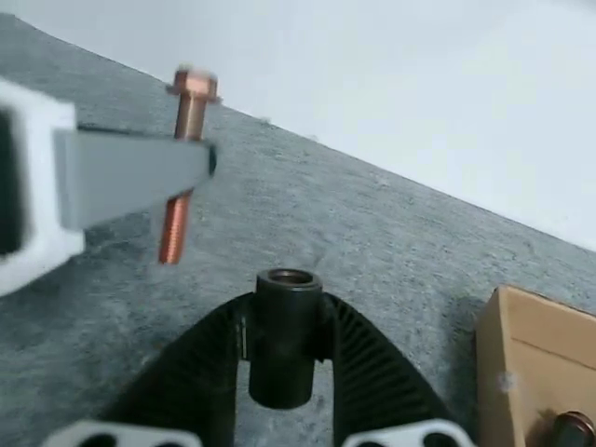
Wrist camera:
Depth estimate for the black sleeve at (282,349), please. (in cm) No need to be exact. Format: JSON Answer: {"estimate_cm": 12}
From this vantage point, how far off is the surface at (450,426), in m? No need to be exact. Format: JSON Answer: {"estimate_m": 0.08}
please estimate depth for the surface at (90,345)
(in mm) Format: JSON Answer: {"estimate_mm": 224}
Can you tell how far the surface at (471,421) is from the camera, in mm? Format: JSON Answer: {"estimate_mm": 235}
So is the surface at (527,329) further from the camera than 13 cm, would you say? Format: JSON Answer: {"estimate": true}
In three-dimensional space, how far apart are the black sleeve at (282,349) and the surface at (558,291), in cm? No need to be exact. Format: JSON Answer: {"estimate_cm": 32}
